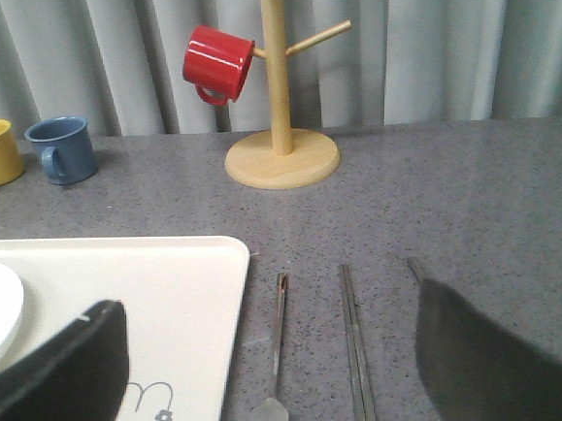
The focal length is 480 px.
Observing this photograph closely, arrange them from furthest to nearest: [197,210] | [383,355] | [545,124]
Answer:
1. [545,124]
2. [197,210]
3. [383,355]

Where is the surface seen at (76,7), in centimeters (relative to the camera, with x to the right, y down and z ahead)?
(-28.6, -28.4, 65.9)

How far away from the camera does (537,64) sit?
652 mm

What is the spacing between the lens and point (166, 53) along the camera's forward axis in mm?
659

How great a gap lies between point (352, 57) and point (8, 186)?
0.484 metres

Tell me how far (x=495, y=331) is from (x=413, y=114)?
2.067 feet

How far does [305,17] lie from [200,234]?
13.20 inches

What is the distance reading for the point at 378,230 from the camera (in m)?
0.483

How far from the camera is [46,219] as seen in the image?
53.9 cm

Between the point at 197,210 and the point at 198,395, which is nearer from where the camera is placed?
the point at 198,395

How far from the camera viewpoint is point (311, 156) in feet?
1.964

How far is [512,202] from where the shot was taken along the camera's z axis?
50.8 cm

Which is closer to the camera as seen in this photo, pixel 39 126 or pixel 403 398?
pixel 403 398

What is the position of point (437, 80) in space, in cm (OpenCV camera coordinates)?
(21.3, -17.9, 66.1)

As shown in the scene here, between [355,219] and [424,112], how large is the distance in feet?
0.874

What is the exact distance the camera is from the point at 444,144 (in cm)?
62.4

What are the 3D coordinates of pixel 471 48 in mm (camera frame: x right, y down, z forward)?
(251, -213, 640)

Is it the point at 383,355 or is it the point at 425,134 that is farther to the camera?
the point at 425,134

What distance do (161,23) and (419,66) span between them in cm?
35.1

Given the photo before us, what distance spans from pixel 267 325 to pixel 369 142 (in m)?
0.339

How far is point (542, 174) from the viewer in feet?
1.798

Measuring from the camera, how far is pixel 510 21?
630mm

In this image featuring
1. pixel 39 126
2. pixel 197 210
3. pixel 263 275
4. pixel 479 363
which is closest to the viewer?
pixel 479 363
